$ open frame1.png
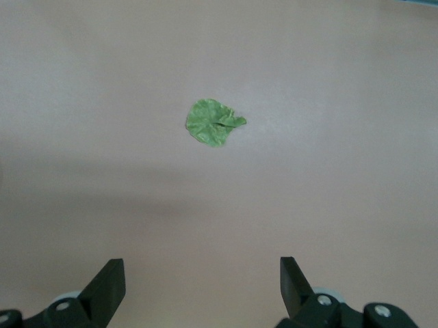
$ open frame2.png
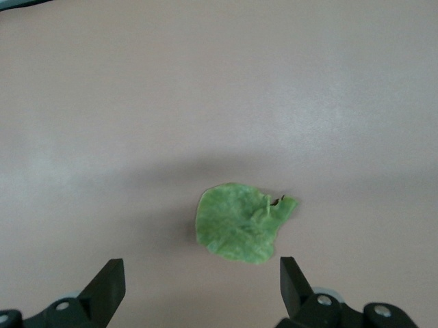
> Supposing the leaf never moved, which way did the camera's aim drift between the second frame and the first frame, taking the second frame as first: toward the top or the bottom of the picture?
the bottom
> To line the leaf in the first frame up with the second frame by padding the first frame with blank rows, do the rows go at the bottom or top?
top
